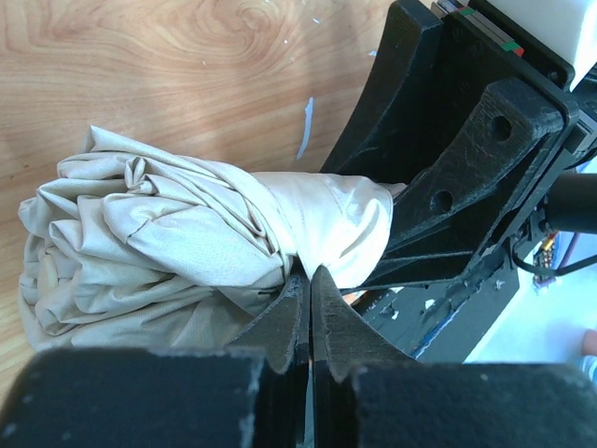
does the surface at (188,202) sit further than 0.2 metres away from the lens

No.

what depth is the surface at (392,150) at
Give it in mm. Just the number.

181

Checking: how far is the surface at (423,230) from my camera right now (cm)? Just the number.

15.4

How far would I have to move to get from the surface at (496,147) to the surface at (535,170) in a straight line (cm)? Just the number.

1.8

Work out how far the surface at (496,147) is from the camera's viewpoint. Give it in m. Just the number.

0.121

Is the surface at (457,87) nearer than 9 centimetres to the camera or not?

No.

